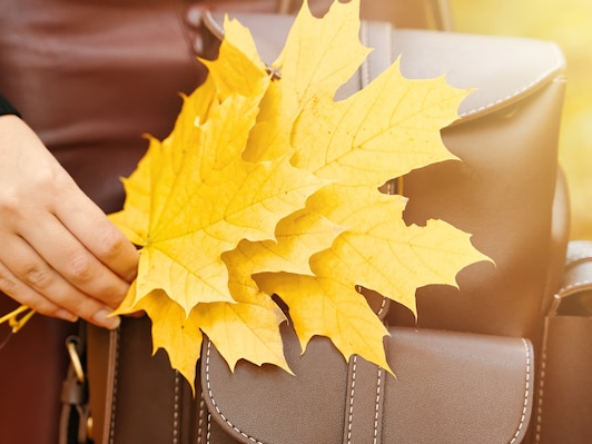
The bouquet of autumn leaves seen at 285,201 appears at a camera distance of 530 mm.
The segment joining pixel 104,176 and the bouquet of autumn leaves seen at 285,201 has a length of 187 mm.
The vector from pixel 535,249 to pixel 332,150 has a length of 144 mm.
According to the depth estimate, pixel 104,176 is 672 mm from the camera.
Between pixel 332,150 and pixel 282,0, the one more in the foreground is pixel 332,150.
